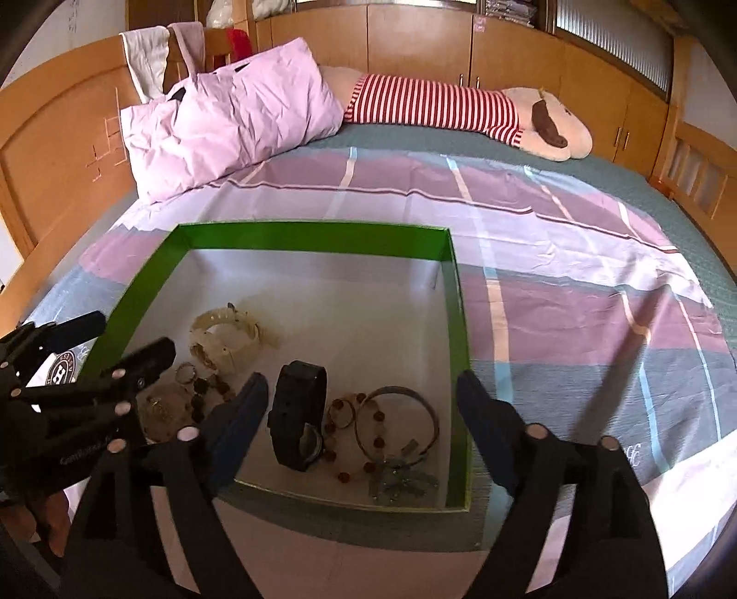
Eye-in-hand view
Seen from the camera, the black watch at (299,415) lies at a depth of 143mm.
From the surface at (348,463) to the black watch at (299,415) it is 59mm.
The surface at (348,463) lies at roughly 168mm from the camera.
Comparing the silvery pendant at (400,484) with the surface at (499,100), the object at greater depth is the surface at (499,100).
